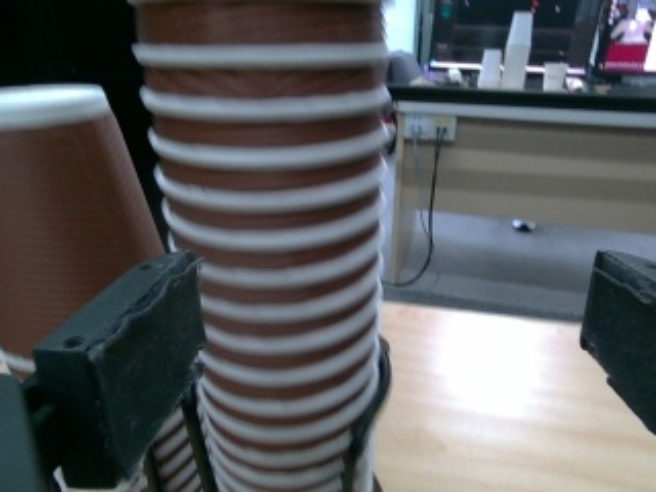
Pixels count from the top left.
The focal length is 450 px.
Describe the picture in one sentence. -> Stacks of brown paper cups with white rims stand between dark gripper fingers, with a light wooden tabletop beside them and a desk with screens and white cups in the background.
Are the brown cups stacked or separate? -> Stacked, upside down
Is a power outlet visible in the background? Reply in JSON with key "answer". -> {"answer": "yes"}
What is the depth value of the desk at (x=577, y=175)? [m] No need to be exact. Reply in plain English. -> That's 1.4m.
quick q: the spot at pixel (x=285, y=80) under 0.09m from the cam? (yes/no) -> no
